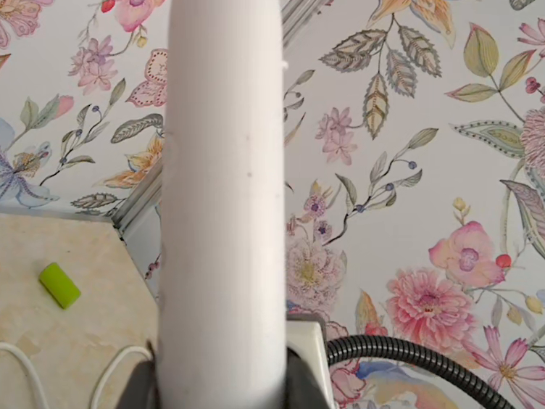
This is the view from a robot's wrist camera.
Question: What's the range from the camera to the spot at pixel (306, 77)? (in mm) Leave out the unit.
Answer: 888

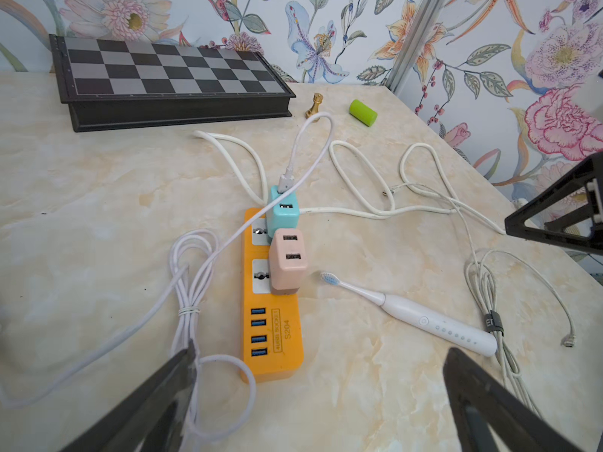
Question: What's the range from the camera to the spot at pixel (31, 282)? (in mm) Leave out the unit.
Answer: 229

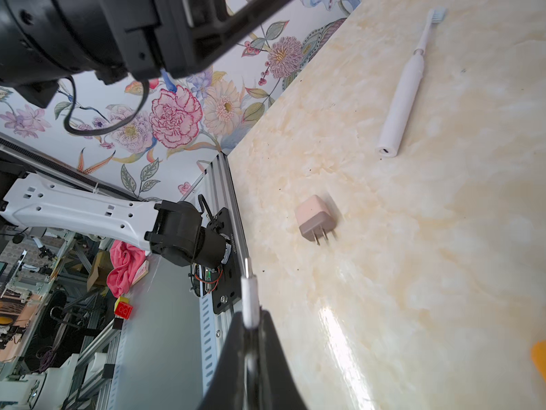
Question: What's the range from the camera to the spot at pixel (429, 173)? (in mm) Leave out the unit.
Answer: 264

